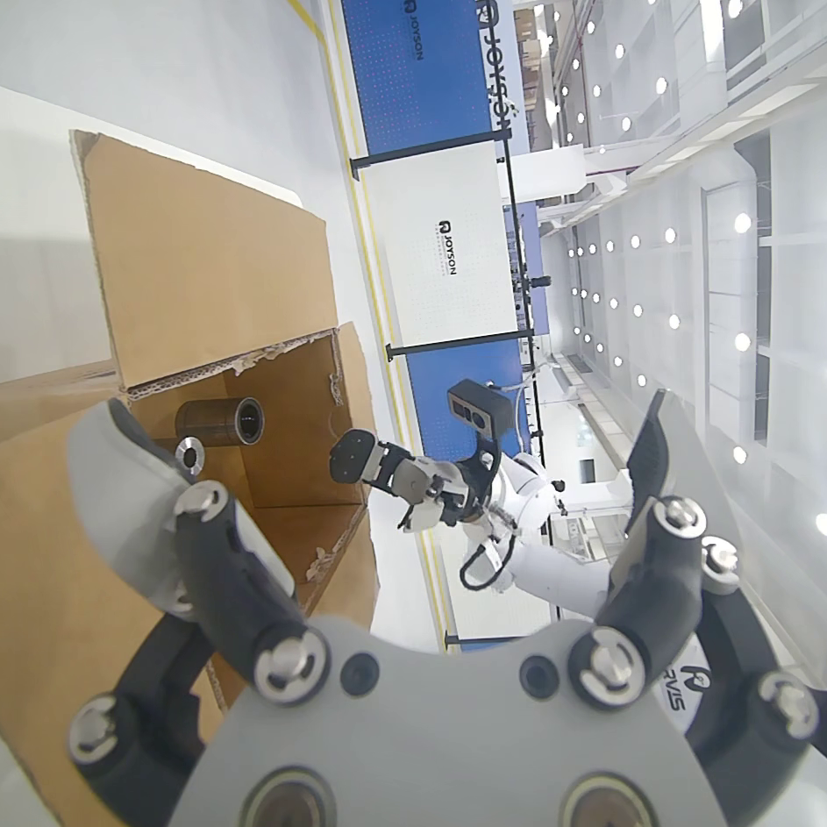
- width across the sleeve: 5 cm.
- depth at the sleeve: 43 cm.
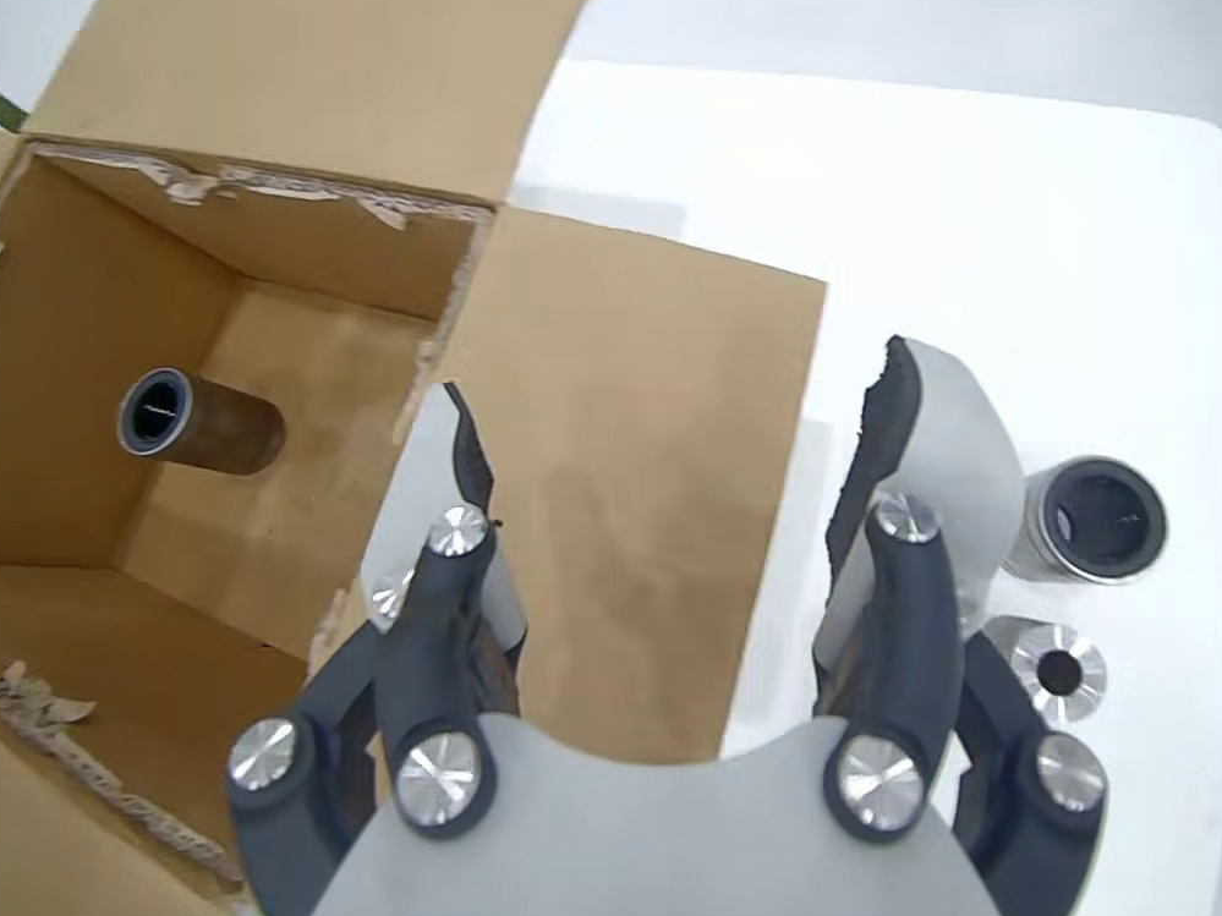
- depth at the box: 24 cm.
